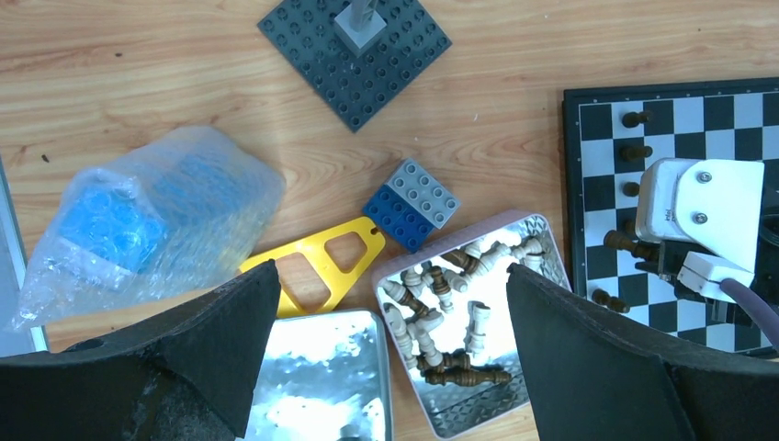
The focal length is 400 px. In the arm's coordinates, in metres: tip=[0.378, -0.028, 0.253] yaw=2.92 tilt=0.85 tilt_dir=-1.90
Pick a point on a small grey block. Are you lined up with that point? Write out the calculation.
Small grey block: pixel (417, 187)
Spot straight below the gripper: (362, 232)
Error right in the image ≈ 0.047 m
Error up in the image ≈ 0.041 m
Image right, in the arm's axes = (cos(yaw), sin(yaw)) = (cos(2.92), sin(2.92)) = (-0.976, 0.220)
Image up, in the arm's axes = (-sin(yaw), cos(yaw)) = (-0.220, -0.976)
Move = error right × image right + error up × image up = 0.047 × (-0.976, 0.220) + 0.041 × (-0.220, -0.976) = (-0.055, -0.030) m
Target = tip + move = (0.378, -0.028) + (-0.055, -0.030) = (0.323, -0.058) m
Distance to move = √((-0.055)² + (-0.030)²) = 0.063 m
Lined up (within 0.02 m)? 0.063 ≥ 0.02, so no
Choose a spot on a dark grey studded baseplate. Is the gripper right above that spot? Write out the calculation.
Dark grey studded baseplate: pixel (355, 83)
Spot straight below the gripper: (362, 232)
Error right in the image ≈ -0.009 m
Error up in the image ≈ 0.138 m
Image right, in the arm's axes = (cos(yaw), sin(yaw)) = (cos(2.92), sin(2.92)) = (-0.976, 0.220)
Image up, in the arm's axes = (-sin(yaw), cos(yaw)) = (-0.220, -0.976)
Move = error right × image right + error up × image up = -0.009 × (-0.976, 0.220) + 0.138 × (-0.220, -0.976) = (-0.022, -0.137) m
Target = tip + move = (0.378, -0.028) + (-0.022, -0.137) = (0.356, -0.165) m
Distance to move = √((-0.022)² + (-0.137)²) = 0.139 m
Lined up (within 0.02 m)? 0.139 ≥ 0.02, so no
